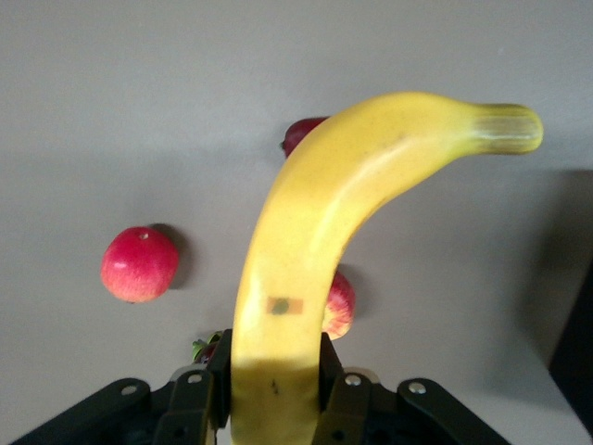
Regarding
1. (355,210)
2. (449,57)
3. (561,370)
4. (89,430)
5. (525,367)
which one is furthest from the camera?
(525,367)

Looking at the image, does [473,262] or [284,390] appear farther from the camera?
[473,262]

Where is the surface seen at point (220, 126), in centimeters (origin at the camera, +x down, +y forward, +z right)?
(-10.5, 37.6, -8.3)

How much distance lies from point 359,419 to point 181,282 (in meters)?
0.37

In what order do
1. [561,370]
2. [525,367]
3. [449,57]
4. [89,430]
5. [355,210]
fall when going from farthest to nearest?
[525,367], [561,370], [449,57], [355,210], [89,430]

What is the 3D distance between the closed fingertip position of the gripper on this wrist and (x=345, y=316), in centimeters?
18.2

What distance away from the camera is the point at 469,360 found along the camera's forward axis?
1.295 feet

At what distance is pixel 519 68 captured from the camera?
0.32 m

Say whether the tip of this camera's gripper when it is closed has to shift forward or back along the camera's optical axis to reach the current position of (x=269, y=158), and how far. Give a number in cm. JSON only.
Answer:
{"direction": "forward", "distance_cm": 21.2}

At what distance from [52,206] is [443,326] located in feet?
1.57

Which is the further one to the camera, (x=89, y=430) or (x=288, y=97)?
(x=288, y=97)

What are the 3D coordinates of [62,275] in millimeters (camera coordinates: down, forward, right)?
(63, 452, -301)

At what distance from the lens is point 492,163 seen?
1.131 feet

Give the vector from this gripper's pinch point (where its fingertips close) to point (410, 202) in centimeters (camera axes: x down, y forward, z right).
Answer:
(-8.7, 20.1, 12.3)

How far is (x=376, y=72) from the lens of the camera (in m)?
0.34

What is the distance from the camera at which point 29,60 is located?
39.4 cm

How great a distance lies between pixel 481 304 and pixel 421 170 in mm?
310

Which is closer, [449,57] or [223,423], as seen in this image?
[223,423]

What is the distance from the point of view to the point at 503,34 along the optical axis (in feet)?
1.05

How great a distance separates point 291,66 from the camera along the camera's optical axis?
0.35 meters

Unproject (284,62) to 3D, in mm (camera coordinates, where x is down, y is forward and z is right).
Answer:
(-162, 353, -14)

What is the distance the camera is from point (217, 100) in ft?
1.22

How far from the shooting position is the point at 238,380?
12.7 centimetres

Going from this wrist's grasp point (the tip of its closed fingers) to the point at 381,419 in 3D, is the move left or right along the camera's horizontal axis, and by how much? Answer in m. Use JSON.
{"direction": "right", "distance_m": 0.035}

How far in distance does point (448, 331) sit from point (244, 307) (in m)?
0.33

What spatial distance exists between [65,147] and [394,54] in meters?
0.37

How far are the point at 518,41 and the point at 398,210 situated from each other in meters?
0.18
